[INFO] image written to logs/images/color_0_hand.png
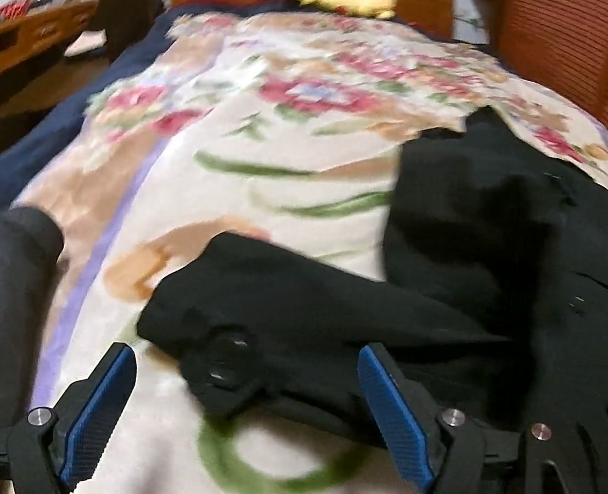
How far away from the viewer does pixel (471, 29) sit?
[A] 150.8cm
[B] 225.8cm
A

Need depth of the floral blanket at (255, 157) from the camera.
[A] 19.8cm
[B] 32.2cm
B

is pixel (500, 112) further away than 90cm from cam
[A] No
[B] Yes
A

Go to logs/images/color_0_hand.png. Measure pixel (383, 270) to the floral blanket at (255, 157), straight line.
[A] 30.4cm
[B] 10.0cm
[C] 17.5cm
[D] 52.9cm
C

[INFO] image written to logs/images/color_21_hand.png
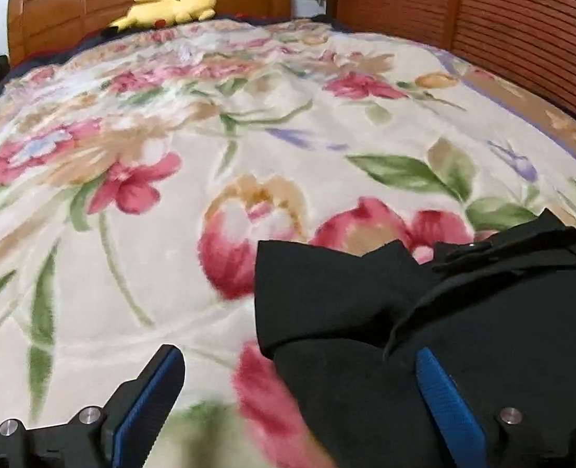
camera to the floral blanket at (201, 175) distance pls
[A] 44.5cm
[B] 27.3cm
B

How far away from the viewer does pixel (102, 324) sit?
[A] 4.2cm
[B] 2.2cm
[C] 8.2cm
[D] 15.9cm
D

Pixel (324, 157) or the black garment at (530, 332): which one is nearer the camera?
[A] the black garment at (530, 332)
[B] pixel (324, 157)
A

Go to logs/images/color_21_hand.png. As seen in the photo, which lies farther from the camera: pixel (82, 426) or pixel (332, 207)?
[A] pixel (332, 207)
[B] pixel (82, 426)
A

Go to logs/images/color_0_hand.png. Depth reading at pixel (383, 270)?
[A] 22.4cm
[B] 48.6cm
A

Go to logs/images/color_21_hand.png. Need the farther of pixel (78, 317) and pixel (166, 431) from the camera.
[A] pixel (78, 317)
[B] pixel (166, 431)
A

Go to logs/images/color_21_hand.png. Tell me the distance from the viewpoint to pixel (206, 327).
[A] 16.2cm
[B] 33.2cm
A

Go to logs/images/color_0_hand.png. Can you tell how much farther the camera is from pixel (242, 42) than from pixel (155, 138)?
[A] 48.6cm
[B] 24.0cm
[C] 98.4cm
A

